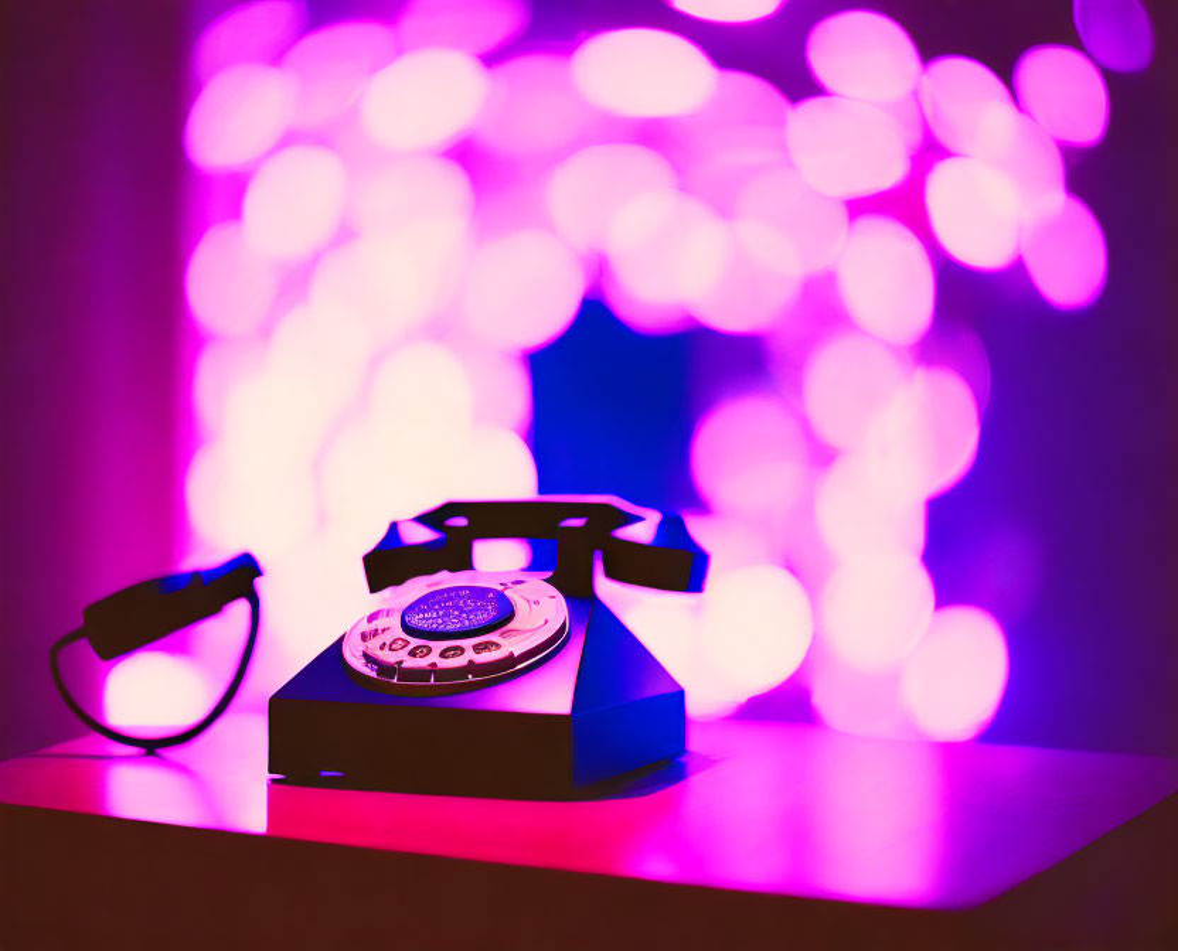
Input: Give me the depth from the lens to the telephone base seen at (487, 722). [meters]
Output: That's 0.836 m.
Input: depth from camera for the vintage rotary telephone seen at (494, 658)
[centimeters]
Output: The camera is 87.4 cm from the vintage rotary telephone seen at (494, 658).
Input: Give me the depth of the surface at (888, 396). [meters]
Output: It's 1.044 m away.
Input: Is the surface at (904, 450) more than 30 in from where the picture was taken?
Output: yes
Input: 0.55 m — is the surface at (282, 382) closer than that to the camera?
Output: no
